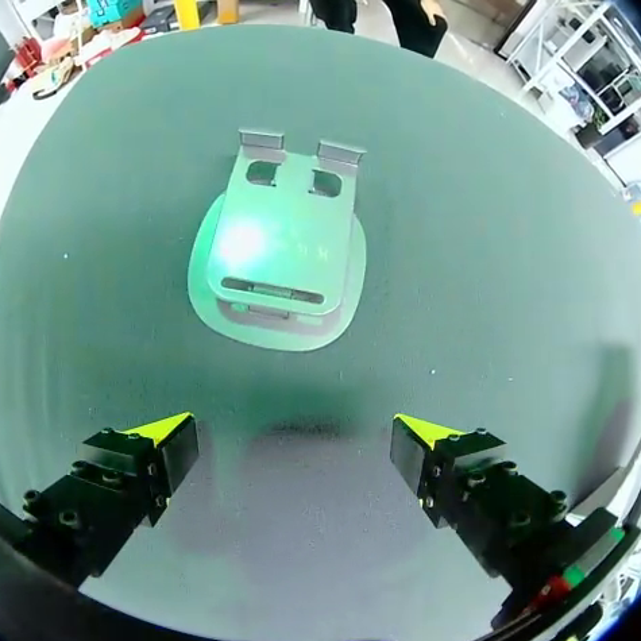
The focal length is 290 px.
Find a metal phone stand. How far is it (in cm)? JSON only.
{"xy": [281, 248], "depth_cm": 11.4}
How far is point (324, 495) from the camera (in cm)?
12.1
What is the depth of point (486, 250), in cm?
14.4
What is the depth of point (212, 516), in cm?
11.5
